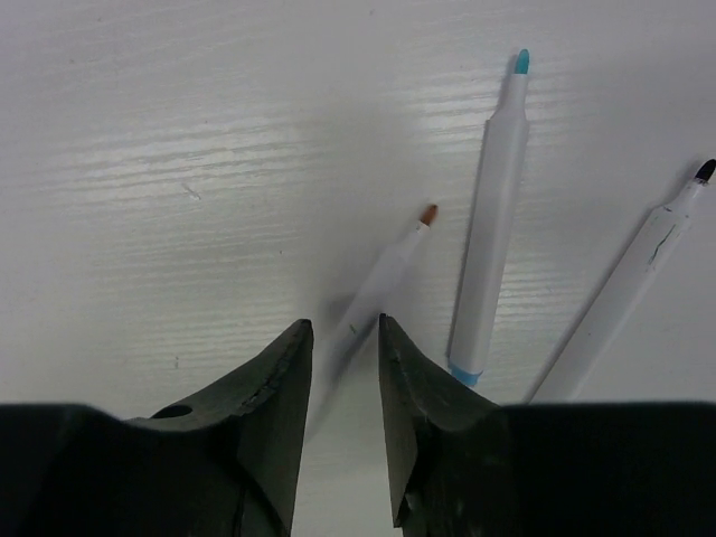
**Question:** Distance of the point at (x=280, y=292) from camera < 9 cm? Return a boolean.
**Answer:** false

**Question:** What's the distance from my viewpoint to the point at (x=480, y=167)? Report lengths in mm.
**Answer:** Roughly 149 mm from the viewpoint.

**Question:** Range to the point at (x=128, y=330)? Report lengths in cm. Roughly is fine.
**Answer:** It's roughly 17 cm from the lens.

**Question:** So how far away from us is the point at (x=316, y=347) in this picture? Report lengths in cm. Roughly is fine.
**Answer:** Maybe 17 cm.

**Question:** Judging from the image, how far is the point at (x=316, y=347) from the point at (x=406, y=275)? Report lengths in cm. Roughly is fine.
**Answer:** Approximately 4 cm.

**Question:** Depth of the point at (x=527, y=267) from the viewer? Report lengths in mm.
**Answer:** Approximately 157 mm.

